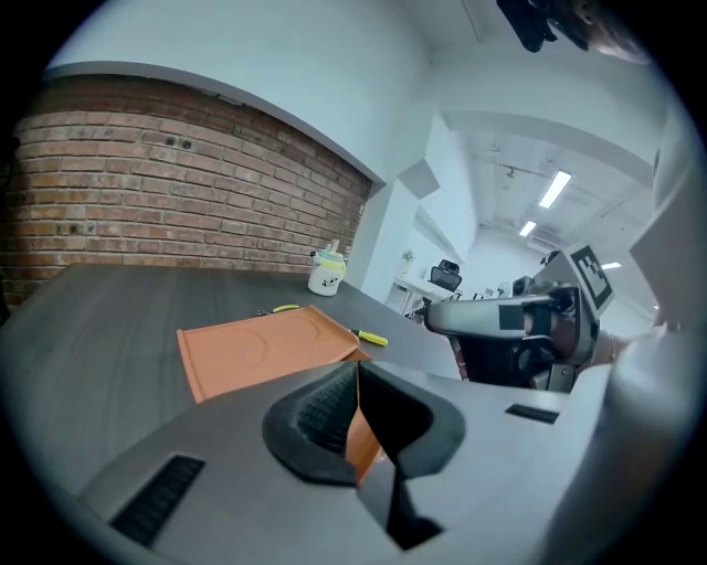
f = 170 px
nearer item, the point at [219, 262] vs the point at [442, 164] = The point at [219, 262].
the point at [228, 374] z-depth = 14 centimetres.
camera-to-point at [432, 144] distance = 85 centimetres.
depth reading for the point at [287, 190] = 73 centimetres.
